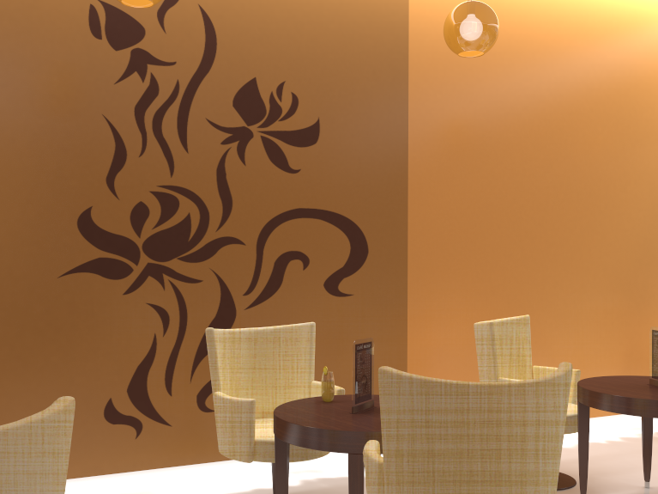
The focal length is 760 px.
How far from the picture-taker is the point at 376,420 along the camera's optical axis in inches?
132

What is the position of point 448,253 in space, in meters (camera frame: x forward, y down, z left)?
(5.64, 0.05, -0.88)

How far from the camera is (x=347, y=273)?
5.26 m

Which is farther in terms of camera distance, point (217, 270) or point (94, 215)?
point (217, 270)

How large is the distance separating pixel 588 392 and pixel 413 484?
6.54ft

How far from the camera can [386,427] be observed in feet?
8.58

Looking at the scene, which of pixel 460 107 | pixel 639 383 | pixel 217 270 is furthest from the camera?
pixel 460 107

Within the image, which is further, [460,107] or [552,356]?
[552,356]

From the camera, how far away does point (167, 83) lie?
4.71 meters

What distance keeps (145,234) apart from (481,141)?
2657mm

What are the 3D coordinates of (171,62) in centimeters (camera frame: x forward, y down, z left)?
(472, -114, 98)

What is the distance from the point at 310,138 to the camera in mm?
5142

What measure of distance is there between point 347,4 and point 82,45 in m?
1.83

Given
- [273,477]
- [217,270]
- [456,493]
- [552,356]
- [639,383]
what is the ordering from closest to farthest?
1. [456,493]
2. [273,477]
3. [639,383]
4. [217,270]
5. [552,356]

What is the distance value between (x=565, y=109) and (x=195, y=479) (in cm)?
403

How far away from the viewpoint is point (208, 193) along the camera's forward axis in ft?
15.8

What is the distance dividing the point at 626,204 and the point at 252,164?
3383 mm

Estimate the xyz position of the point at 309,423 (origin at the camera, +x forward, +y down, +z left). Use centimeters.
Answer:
(328, 76, 9)

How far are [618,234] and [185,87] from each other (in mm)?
3827

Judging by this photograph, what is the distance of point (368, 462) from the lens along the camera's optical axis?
2.76 metres

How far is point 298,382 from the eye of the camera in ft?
14.6

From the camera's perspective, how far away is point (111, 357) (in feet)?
14.8

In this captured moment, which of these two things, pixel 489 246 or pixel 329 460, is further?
pixel 489 246
